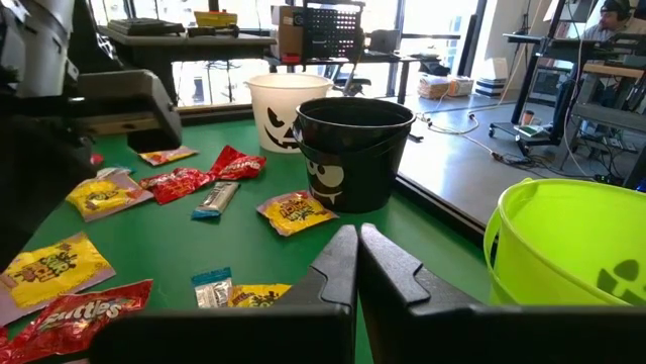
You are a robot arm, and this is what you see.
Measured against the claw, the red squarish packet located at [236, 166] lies left.
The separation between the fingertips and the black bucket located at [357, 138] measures 25.2 cm.
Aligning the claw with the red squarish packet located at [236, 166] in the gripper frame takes 14.9 cm to the left and 9.2 cm down.
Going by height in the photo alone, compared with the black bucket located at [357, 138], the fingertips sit lower.
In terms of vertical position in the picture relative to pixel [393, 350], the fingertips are further up.
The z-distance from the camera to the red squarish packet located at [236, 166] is 49.0 cm.
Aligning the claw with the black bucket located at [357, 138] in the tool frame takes 1.9 cm to the right and 2.2 cm down.
